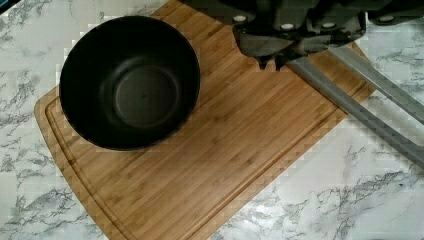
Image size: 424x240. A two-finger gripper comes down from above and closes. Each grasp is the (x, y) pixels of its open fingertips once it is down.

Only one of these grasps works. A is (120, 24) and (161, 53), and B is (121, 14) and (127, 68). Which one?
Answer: B

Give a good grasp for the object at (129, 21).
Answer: [[136, 167], [140, 123]]

